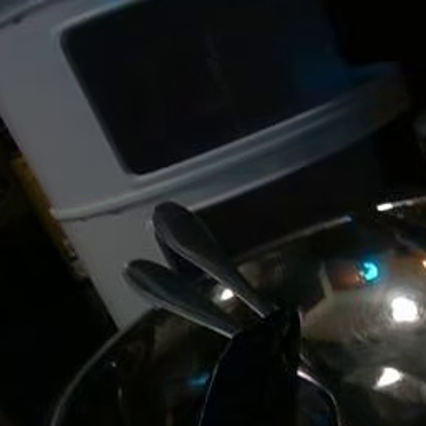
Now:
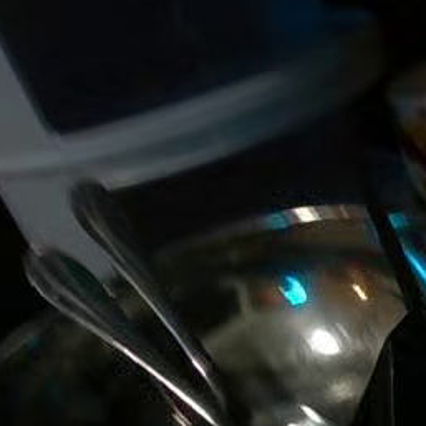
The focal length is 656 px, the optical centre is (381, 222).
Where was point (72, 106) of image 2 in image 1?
[141, 148]
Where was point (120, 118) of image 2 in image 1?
[185, 154]
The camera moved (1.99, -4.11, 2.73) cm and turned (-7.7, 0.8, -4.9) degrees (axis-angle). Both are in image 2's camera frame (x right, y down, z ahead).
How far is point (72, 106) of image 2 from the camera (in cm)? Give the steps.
Same point in image 1: (141, 148)
Lens distortion: small
Corrected for the turn = (141, 148) rotated by (7.7, -0.8, 4.9) degrees = (135, 35)
Parallax in y = 35 - 106 = -71 px
Pixels from centre = 35 - 222 = -187 px
Depth = (focal length × move down - pixels from centre × move ahead) / parallax = (656 × (-4.11) - (-187) × 2.73) / (-71) = (-2696.16 - (-510.51)) / (-71) = -2185.65 / (-71) = 30.8 cm
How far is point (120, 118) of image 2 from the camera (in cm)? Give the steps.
Same point in image 1: (185, 154)
Lens distortion: small
Corrected for the turn = (185, 154) rotated by (7.7, -0.8, 4.9) degrees = (180, 45)
Parallax in y = 45 - 118 = -73 px
Pixels from centre = 45 - 222 = -177 px
Depth = (focal length × move down - pixels from centre × move ahead) / parallax = (656 × (-4.11) - (-177) × 2.73) / (-73) = (-2696.16 - (-483.21)) / (-73) = -2212.95 / (-73) = 30.3 cm
